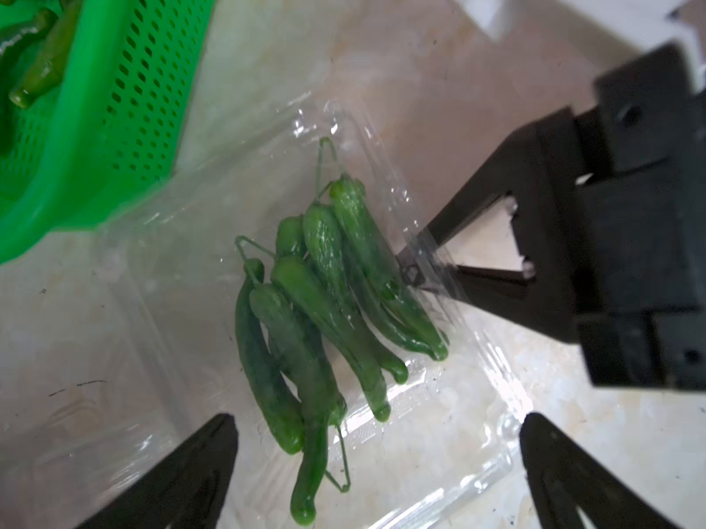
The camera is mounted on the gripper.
Q1. The green basket at (x=93, y=151) - up or down from the tool axis in the wrist image?
A1. Up.

Q2. TCP to the container at (x=425, y=460), side/vertical/depth components?
A2. Right by 35 millimeters, then down by 115 millimeters, then forward by 60 millimeters.

Q3. Sideways adjustment for the green basket at (x=93, y=151)?
A3. Left by 142 millimeters.

Q4. Forward gap along the approach axis between gripper tips and the green basket at (x=93, y=151)?
A4. About 95 millimeters.

